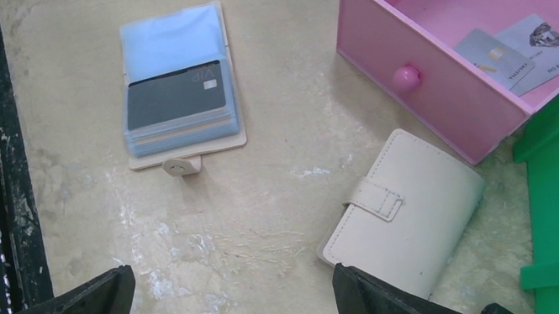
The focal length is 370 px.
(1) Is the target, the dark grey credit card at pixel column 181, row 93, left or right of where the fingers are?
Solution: left
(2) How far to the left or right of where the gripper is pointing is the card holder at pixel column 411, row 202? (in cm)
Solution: right by 11.6 cm
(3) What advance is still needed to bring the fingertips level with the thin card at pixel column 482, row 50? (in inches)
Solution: about 8.1 in
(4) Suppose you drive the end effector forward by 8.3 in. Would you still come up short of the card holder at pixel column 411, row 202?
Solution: no
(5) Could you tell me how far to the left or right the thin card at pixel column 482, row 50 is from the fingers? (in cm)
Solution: right by 20.1 cm
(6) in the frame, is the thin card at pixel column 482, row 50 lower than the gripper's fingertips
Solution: no
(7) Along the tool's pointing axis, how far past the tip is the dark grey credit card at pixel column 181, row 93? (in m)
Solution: about 0.204 m
